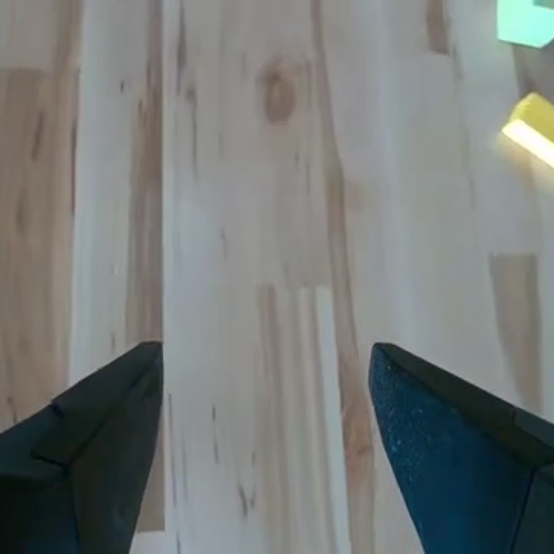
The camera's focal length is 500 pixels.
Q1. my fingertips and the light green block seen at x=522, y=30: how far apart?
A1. I estimate 12.5 inches.

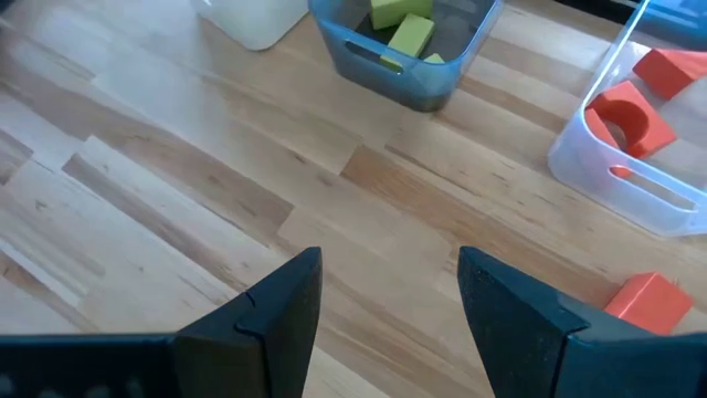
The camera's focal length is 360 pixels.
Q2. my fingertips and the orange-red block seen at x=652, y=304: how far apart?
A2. I estimate 9.6 inches.

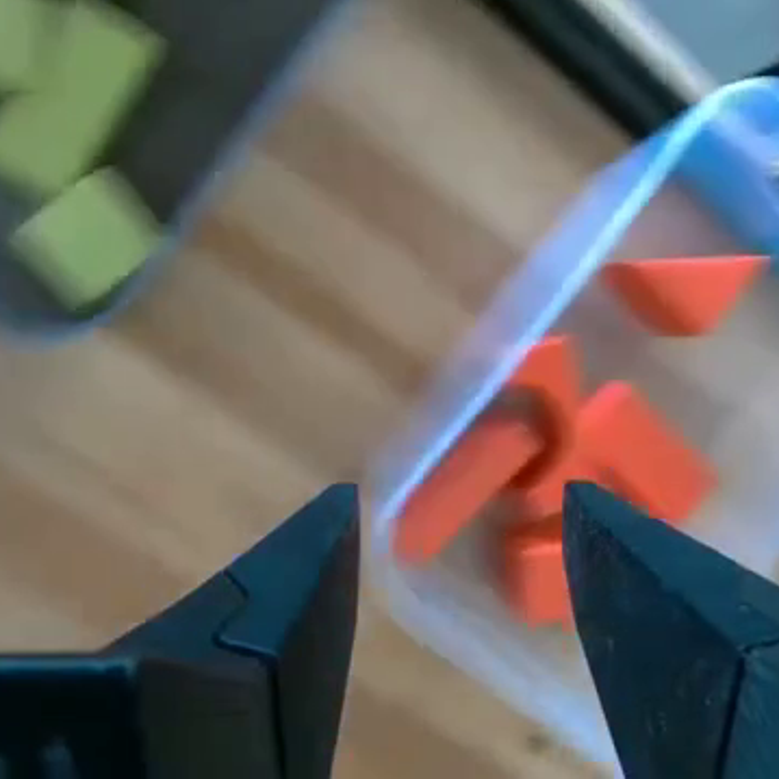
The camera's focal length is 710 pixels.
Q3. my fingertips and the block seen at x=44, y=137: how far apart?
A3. I estimate 7.7 inches.

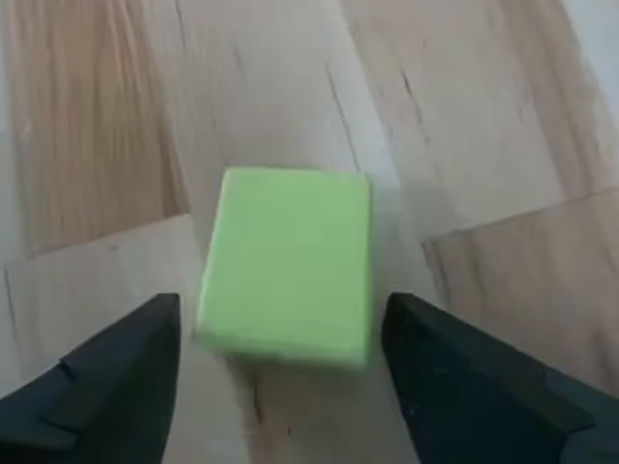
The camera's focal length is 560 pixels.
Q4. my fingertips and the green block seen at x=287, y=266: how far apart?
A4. I estimate 0.8 inches.

